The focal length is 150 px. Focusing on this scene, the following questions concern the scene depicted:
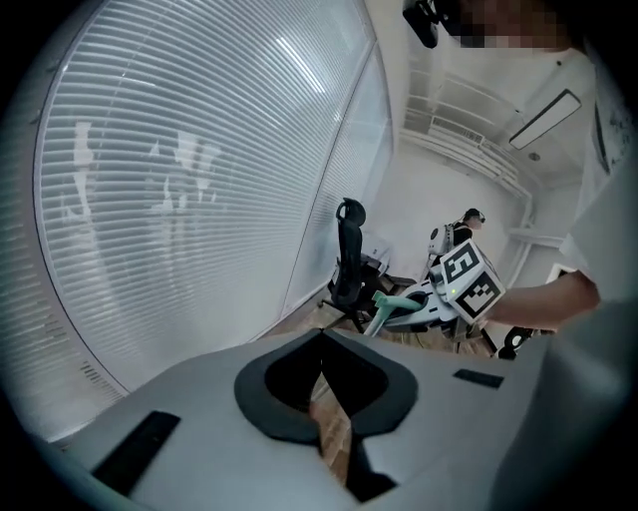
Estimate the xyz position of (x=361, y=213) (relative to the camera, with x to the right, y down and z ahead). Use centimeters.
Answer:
(26.0, -26.1, 90.6)

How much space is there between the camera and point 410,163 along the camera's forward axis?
8.052 ft

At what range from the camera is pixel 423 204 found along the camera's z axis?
2.53 metres

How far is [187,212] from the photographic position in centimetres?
34.4

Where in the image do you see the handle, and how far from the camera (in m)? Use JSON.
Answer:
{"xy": [401, 302], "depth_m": 0.228}

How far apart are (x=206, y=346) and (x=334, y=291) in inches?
36.04

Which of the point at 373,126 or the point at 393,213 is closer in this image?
the point at 373,126

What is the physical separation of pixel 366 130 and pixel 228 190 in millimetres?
1312

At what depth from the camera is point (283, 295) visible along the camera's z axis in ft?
3.55

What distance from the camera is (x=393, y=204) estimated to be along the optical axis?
2711 millimetres

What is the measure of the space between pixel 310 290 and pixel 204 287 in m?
1.18

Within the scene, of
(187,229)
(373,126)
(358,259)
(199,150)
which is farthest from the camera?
(373,126)

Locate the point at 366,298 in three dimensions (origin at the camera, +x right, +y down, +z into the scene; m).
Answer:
(0.356, 0.340, 1.101)

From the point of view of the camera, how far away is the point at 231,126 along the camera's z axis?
32.7 cm

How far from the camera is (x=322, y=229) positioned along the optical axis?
3.885 feet

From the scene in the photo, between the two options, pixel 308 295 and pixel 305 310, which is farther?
pixel 308 295

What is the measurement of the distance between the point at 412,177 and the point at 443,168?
0.71 m

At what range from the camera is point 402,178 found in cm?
256.2
